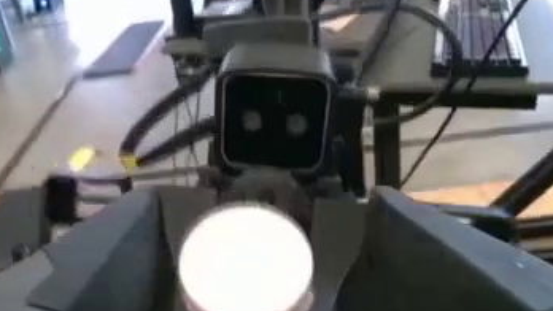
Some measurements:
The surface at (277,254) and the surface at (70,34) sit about 518.1 centimeters from each other.
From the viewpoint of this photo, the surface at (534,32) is 106.7 centimeters away.
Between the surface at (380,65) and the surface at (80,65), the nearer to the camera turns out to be the surface at (380,65).
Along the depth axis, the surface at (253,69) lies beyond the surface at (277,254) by 9.8 centimeters.
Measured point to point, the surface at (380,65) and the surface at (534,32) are 31.2 centimeters apart.
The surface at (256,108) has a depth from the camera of 21.1 centimeters.
